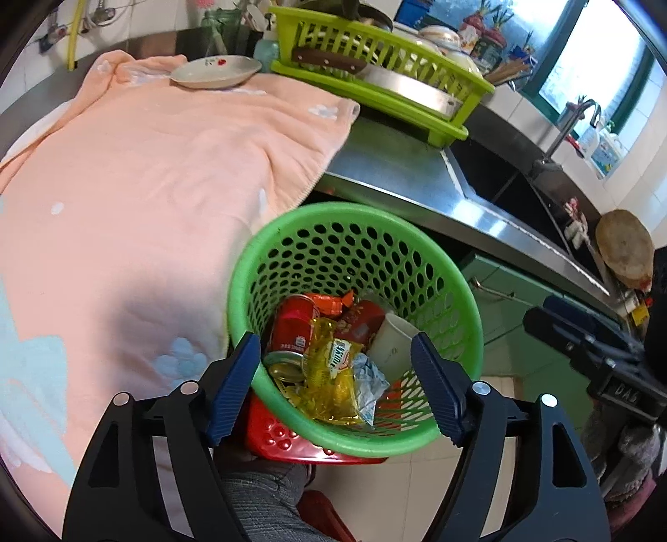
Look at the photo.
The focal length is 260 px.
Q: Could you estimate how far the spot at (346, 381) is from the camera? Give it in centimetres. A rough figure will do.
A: 21
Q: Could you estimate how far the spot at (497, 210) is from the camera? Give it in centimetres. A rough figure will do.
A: 37
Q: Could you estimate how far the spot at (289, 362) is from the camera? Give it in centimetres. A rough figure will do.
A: 26
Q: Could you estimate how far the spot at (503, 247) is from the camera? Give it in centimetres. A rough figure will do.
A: 34
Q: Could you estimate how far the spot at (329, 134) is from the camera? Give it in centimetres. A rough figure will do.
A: 31
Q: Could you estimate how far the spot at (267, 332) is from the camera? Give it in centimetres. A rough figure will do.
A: 34
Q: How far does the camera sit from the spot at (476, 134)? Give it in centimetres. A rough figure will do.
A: 62
